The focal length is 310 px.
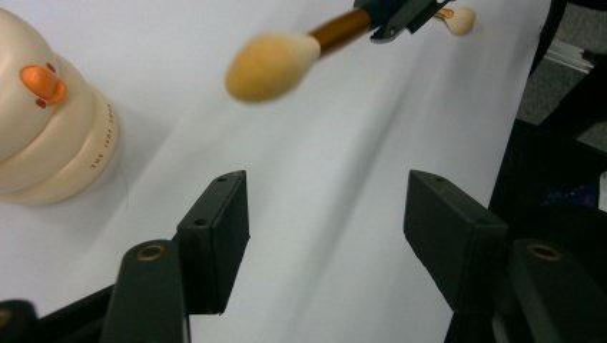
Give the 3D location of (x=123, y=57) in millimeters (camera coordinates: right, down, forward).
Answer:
(-157, -100, 270)

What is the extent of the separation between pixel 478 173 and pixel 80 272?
11.96 inches

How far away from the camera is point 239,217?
0.291 feet

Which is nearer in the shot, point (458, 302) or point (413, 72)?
point (458, 302)

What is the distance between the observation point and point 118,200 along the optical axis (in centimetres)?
23.1

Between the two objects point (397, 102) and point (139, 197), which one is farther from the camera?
point (397, 102)

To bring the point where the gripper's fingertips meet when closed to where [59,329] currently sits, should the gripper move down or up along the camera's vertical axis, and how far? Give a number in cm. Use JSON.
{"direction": "down", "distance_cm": 2.3}

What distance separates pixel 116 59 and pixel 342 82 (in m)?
0.198

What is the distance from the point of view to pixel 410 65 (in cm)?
27.5

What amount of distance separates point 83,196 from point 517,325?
268 millimetres

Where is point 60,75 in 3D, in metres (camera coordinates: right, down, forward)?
(-0.147, -0.059, 0.187)

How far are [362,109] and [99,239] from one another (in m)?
0.224

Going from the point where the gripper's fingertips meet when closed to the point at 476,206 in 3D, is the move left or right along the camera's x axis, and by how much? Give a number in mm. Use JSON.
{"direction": "right", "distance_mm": 33}

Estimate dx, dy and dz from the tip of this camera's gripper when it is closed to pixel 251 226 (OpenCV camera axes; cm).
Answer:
(-4.8, 3.3, 11.4)

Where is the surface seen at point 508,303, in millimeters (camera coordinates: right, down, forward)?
(43, 28, 65)

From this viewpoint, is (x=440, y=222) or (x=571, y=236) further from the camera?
(x=571, y=236)

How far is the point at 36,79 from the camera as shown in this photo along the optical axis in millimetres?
159

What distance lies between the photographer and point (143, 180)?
9.29 inches

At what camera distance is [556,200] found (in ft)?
0.887

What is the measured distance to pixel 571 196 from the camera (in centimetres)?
26.8

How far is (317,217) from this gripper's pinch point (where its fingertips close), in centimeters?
12.0

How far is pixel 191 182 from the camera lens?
237mm

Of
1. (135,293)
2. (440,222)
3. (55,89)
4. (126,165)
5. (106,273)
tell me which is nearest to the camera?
(135,293)

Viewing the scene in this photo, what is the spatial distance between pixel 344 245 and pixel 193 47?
21.3 centimetres

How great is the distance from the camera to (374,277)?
8.62 inches

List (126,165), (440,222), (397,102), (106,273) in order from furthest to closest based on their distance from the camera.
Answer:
(397,102) > (126,165) > (106,273) > (440,222)

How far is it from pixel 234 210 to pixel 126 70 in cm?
24.6
